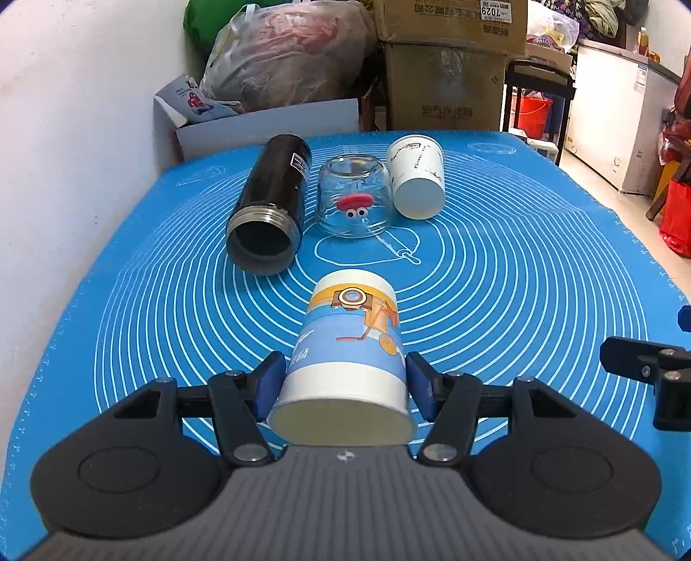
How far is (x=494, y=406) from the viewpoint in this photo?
0.09 m

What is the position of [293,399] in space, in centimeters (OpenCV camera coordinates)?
(-1.9, 4.2, 10.8)

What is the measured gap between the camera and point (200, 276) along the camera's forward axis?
276mm

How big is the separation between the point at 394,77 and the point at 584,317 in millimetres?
542

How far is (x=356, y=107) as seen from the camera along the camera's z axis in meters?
0.51

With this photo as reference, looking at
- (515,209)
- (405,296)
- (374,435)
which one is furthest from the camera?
(515,209)

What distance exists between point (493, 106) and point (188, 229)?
1.988 feet

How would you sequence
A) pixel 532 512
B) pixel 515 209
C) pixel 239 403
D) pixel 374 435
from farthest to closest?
pixel 515 209 > pixel 374 435 > pixel 239 403 > pixel 532 512

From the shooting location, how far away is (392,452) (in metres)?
0.06

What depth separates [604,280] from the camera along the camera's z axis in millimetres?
231

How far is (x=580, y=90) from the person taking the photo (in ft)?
4.57

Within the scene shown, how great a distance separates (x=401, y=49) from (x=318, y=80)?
171mm

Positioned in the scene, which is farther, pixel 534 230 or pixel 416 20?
pixel 416 20

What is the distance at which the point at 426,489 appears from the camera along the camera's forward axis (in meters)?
0.05

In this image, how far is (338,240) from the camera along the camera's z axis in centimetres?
30.0

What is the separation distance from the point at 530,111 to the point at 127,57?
226.7 cm

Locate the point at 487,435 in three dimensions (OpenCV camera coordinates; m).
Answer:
(0.079, 0.087, 0.155)

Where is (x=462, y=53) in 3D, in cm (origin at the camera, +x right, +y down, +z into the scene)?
(21.9, -43.5, 47.3)

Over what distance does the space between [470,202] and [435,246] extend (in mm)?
98

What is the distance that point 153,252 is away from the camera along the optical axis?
0.32m

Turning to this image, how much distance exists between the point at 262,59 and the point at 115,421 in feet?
2.10

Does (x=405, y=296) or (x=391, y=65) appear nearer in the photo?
(x=405, y=296)

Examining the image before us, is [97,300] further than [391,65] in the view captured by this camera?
No
